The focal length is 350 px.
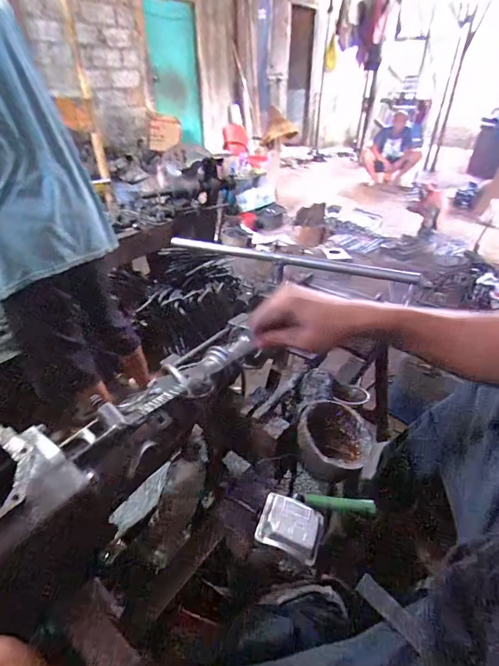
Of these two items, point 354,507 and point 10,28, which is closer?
point 354,507

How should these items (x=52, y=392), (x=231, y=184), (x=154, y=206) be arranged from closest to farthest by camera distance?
(x=52, y=392) → (x=154, y=206) → (x=231, y=184)

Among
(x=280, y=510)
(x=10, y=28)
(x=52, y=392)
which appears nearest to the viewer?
(x=280, y=510)

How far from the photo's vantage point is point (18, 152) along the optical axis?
2.589 feet

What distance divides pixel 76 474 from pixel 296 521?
29.7 cm

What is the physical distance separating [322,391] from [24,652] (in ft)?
1.715

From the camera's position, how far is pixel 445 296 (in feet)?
7.448

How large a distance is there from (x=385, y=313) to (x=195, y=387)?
34.2 cm

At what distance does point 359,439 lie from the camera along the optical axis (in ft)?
1.971

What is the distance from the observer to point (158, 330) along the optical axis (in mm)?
1731

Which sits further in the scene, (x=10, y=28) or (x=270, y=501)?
(x=10, y=28)

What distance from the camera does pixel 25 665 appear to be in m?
0.231

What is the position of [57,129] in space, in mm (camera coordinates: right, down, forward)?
(-494, -524, 901)

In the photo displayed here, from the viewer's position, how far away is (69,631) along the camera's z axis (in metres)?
0.403

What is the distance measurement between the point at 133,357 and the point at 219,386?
1.221 metres

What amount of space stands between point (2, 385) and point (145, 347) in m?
0.590

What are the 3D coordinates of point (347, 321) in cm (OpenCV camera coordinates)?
(10.5, -1.2, 37.3)

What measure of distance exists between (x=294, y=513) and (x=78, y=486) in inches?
11.54

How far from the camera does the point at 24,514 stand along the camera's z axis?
354 millimetres

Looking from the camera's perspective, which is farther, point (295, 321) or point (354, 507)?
point (354, 507)

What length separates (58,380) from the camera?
1.549 m

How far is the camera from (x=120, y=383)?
65.31 inches

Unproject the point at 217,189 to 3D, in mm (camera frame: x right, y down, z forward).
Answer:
(-183, -822, 2004)
